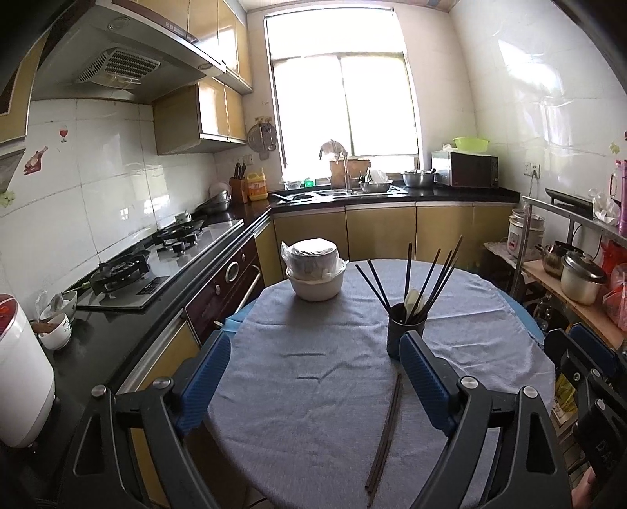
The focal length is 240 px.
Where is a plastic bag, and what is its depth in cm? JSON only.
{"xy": [312, 259], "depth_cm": 65.4}
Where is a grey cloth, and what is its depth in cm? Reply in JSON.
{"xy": [297, 412], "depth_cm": 38.0}
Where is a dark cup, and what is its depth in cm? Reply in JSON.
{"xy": [397, 329], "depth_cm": 43.5}
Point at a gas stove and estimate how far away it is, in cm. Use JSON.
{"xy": [125, 283], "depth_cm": 55.6}
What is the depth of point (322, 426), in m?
0.35
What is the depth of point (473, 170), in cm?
129.5
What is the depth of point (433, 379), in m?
0.07
